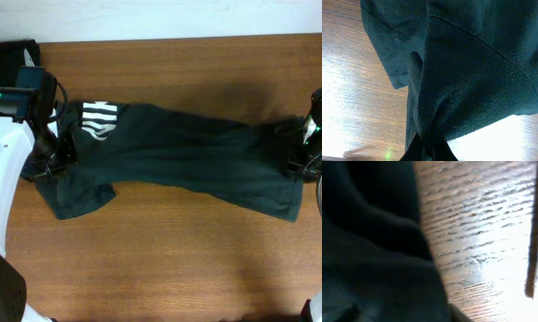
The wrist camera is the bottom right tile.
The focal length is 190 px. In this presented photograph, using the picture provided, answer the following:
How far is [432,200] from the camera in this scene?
6.8 cm

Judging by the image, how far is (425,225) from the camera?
0.073m

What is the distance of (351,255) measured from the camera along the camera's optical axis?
2.66 inches

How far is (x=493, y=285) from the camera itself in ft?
0.309

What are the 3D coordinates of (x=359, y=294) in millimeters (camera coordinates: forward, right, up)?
(77, -30, -23)

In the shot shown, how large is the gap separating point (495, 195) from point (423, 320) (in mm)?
60

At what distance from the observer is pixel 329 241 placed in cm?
6.4

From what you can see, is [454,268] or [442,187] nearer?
[442,187]

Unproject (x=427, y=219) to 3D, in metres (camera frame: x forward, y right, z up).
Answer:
(0.072, -0.001, 0.008)

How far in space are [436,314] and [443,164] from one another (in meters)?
0.061

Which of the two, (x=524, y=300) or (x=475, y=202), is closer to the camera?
(x=475, y=202)

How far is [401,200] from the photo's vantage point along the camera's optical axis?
6.0cm

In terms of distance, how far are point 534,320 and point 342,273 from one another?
0.106 metres

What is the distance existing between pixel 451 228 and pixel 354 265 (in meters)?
0.040

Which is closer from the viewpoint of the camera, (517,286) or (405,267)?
(405,267)

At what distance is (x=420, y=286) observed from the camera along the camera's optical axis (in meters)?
0.079

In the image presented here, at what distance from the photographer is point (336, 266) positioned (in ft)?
0.228

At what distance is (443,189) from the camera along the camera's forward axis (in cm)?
6.6

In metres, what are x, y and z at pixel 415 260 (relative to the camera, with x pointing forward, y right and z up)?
(0.074, -0.006, -0.007)

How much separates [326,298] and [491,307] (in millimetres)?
82
